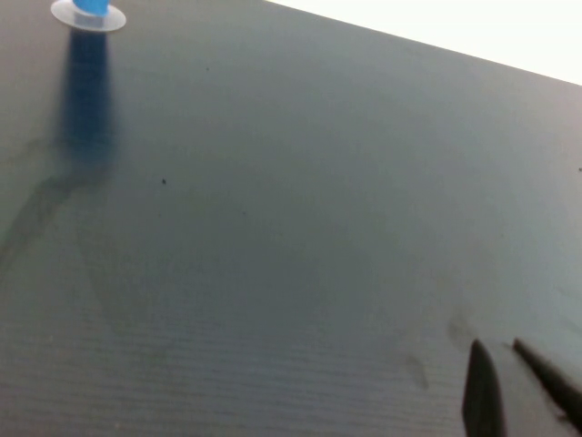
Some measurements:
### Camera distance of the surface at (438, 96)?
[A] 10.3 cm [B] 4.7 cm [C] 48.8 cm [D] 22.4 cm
[C] 48.8 cm

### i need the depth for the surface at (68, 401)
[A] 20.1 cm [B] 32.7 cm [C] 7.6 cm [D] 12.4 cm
[A] 20.1 cm

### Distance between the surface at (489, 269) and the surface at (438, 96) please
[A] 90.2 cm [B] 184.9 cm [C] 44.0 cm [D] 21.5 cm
[D] 21.5 cm

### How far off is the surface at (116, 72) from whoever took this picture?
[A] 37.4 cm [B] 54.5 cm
[A] 37.4 cm

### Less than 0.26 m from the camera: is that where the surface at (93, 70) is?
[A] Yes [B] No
[B] No

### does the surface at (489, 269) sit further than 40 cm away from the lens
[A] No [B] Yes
[A] No

